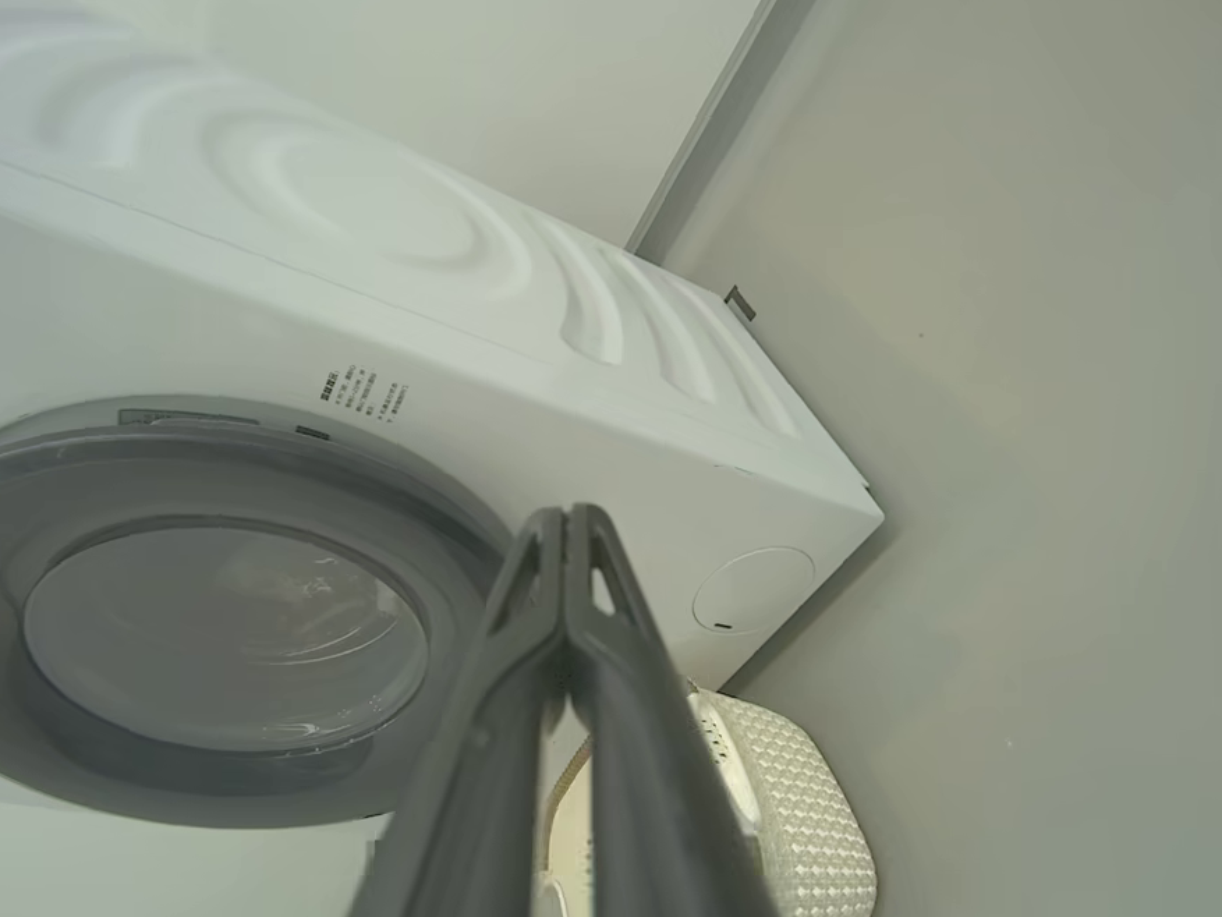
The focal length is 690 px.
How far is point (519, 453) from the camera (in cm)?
44.4
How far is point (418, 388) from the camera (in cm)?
40.5
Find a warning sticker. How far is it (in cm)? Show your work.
Position in the image: (356, 389)
Endpoints: (327, 378), (403, 406)
Apparent size = √((403 − 327)² + (406 − 378)²) = 81 px
Physical size ≈ 4.5 cm
Depth = focal length × physical size / apparent size = 690 × 4.5 / 81 = 38.3 cm
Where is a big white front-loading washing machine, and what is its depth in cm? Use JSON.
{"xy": [158, 372], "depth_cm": 37.2}
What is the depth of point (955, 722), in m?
0.49
